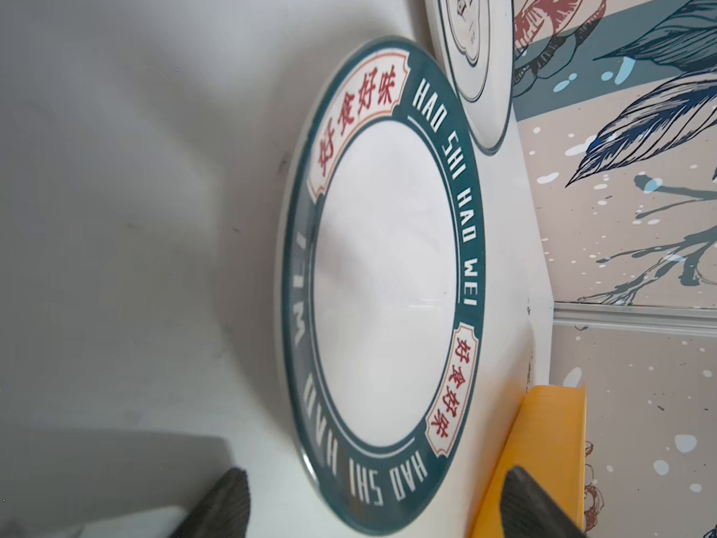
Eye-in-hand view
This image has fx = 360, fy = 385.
To point right at the lettered plate seen at (380, 290), I need to shift 3 mm to the right and 17 mm up.
The range from the camera to the lettered plate seen at (380, 290) is 148 mm.
